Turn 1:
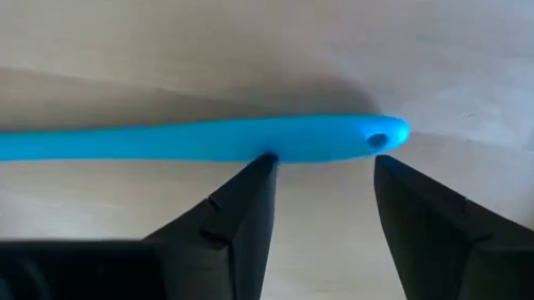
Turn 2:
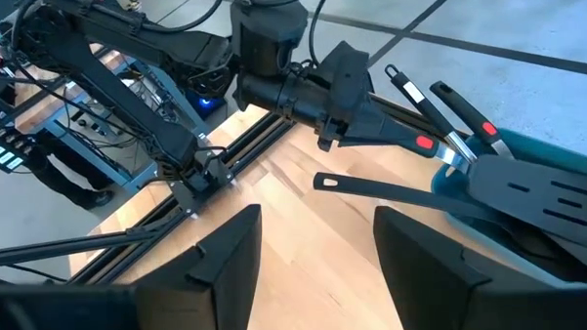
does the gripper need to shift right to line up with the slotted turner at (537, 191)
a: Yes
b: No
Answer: a
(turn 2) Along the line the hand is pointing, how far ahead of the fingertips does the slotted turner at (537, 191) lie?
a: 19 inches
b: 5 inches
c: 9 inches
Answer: c
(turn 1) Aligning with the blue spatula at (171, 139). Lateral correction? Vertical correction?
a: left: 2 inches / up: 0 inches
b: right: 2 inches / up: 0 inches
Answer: a
